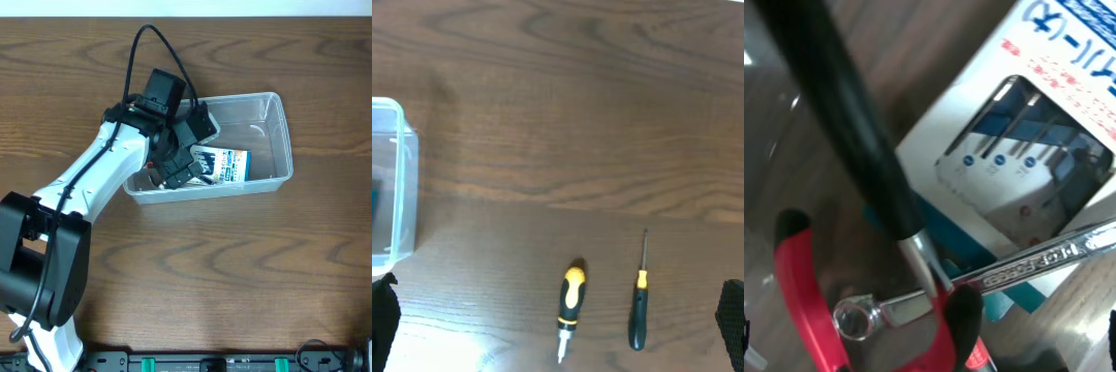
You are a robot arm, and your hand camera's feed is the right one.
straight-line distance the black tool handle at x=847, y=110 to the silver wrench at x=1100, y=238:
8.7 centimeters
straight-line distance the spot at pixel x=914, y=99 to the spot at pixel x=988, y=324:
10.2 centimeters
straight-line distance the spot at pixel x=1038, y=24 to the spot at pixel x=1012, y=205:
6.2 centimeters
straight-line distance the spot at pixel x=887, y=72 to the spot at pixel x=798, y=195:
6.7 centimeters
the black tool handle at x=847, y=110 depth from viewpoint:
9.9 centimeters
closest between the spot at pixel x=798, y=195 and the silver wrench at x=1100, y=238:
The silver wrench at x=1100, y=238
